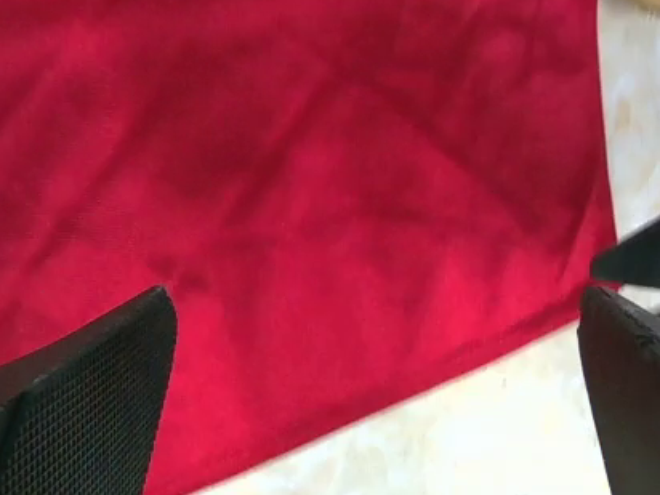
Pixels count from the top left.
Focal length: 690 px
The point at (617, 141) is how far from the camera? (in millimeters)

394mm

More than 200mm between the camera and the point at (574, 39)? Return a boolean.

true

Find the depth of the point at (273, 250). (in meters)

0.310m

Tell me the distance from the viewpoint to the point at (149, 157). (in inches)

11.1in

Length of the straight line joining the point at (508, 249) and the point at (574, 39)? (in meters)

0.123m

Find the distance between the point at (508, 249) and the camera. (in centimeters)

36.7cm

